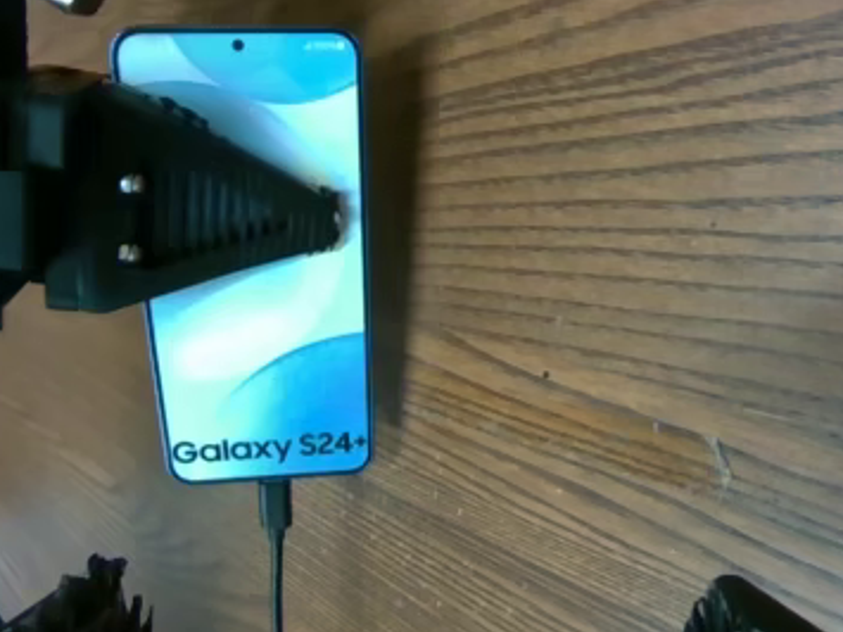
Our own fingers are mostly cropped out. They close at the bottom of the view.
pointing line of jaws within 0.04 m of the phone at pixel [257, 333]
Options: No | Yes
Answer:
No
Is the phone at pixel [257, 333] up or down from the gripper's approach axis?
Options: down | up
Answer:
down
